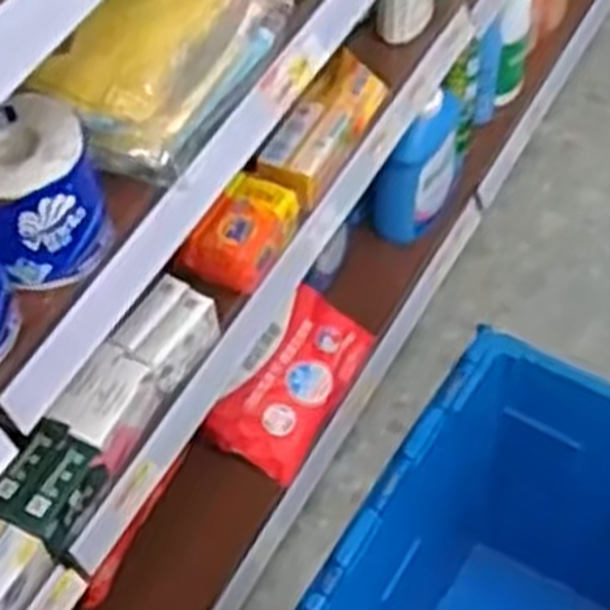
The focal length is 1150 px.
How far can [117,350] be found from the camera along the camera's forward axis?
1.132 m

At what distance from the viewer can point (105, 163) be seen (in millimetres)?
960

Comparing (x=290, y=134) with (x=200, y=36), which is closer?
(x=200, y=36)

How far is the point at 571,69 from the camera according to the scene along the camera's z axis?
1.998 metres

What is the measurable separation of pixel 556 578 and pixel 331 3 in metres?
0.590

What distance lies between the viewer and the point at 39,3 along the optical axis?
71.8 centimetres

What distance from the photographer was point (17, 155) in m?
0.878

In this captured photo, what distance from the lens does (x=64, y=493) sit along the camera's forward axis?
41.07 inches

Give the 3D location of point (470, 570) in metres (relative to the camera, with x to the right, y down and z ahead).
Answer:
(0.157, 0.252, 1.075)

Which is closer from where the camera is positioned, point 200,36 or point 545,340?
point 200,36

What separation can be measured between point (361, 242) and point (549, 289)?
0.391m

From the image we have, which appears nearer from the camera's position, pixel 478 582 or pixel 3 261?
pixel 3 261

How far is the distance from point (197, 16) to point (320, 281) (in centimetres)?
70.8

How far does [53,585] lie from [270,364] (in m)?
0.531

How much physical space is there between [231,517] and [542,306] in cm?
70.5

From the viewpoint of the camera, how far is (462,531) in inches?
41.53

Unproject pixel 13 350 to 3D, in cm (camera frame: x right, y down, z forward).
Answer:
(-22.3, 3.5, 87.4)

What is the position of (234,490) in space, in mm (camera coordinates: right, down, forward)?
(-91, 240, 1468)

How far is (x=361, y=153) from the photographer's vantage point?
1375 mm

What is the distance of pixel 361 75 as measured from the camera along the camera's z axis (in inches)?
54.64

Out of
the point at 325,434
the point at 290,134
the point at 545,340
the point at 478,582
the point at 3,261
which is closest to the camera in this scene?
the point at 3,261

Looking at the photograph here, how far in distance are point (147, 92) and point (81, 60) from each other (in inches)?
2.71

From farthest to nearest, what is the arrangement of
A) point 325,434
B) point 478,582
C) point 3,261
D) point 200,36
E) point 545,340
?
point 545,340
point 325,434
point 478,582
point 200,36
point 3,261
